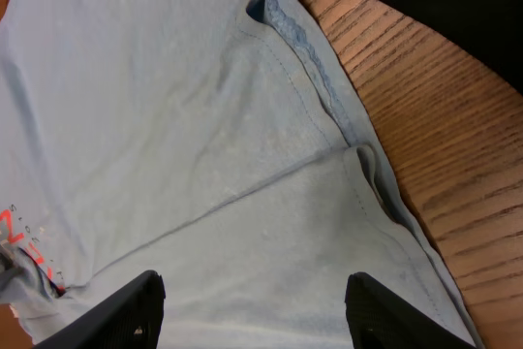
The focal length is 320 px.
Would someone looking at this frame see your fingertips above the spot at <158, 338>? yes
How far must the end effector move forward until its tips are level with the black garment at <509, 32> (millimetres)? about 55 millimetres
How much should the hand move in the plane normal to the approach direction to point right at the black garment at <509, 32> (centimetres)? right by 9 centimetres; up by 7 centimetres
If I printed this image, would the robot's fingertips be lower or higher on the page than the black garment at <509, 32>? lower
